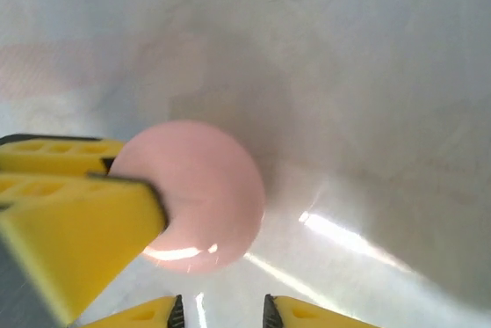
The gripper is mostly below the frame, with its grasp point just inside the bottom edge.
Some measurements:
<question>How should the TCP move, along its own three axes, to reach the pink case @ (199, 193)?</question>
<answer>left 0.6 centimetres / up 2.8 centimetres / forward 1.7 centimetres</answer>
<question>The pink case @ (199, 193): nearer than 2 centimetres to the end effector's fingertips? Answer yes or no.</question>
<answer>no</answer>
